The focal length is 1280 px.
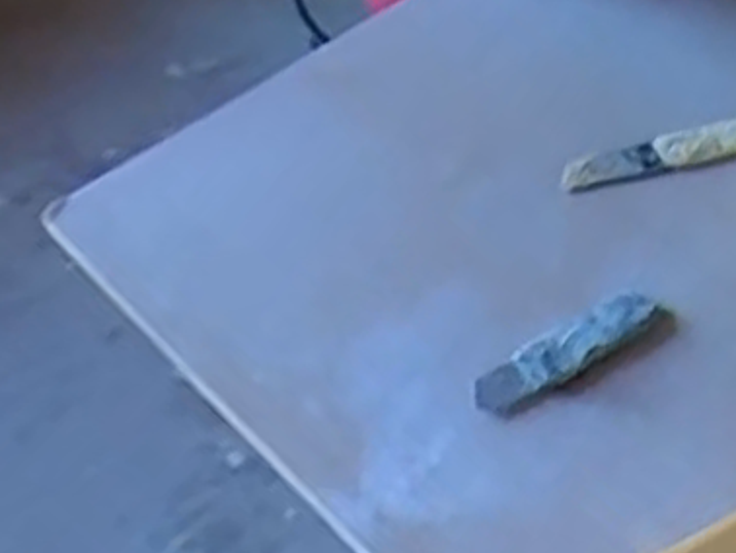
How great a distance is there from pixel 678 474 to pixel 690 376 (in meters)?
0.049

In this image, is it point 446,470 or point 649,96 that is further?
point 649,96

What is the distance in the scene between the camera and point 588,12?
654 mm

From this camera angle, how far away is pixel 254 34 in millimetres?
1226

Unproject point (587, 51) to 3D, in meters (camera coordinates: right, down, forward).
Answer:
(0.110, -0.113, 0.636)

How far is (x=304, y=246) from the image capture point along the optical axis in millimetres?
581

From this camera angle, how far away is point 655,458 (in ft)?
1.647

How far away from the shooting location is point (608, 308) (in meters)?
0.539

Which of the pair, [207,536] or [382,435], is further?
[207,536]

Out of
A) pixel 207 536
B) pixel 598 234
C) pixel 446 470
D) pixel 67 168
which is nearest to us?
pixel 446 470

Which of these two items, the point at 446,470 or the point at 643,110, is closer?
the point at 446,470

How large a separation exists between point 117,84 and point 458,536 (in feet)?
2.645

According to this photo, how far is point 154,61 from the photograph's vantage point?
4.000ft

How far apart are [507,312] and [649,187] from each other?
99 mm

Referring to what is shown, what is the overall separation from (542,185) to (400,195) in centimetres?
6.7

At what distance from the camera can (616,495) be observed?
0.491 metres

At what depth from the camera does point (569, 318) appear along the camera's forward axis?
53.6 cm

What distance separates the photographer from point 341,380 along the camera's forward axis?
53.8cm

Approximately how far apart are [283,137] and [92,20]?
0.690m

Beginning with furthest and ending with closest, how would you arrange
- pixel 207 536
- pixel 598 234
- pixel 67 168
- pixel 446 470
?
pixel 67 168 → pixel 207 536 → pixel 598 234 → pixel 446 470

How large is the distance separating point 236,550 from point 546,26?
1.466 ft

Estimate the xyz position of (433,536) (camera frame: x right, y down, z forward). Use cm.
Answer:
(2.5, 10.0, 48.9)

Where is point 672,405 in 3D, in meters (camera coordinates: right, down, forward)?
(0.126, 0.054, 0.520)
